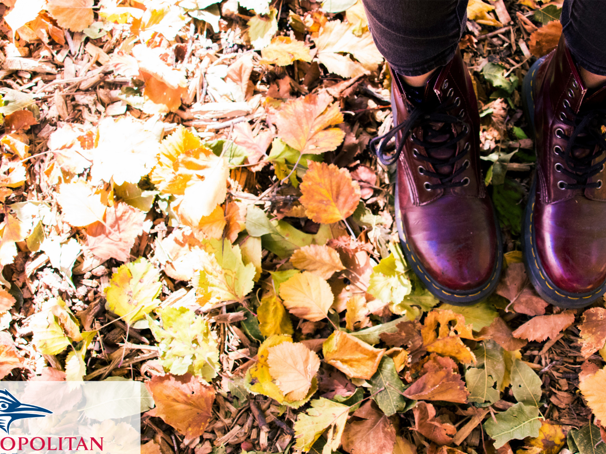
How far does the burgundy leather boot @ (574,182) sit from the boot sole @ (530,234)? No need to be exact. 0.07 metres.
How far away does the boot sole @ (530,234) sit from the point where this was shot? No need to be exact. 0.59 metres.
please estimate depth for the burgundy leather boot @ (574,182)
No need to be exact. 0.56 metres.
